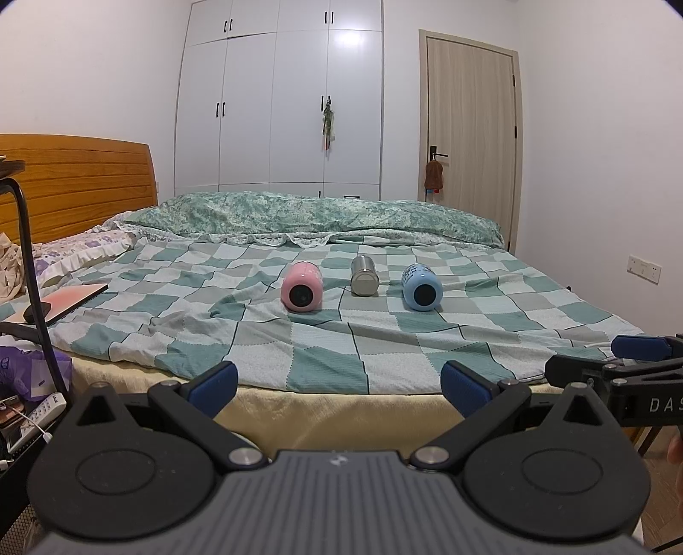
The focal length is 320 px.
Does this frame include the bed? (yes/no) Yes.
